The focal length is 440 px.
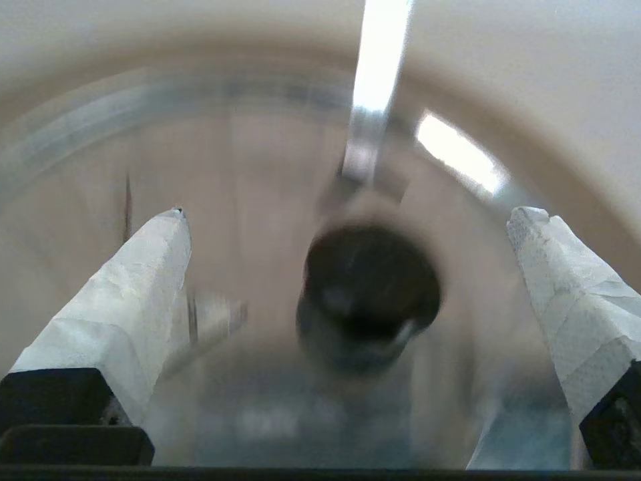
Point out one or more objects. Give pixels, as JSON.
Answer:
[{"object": "black knob", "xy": [368, 288]}, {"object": "ladle handle", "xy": [375, 80]}]

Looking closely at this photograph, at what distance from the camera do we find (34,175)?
0.177 meters

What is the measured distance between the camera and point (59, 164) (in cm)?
18.2

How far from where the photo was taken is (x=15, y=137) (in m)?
0.176

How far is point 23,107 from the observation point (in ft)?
0.599
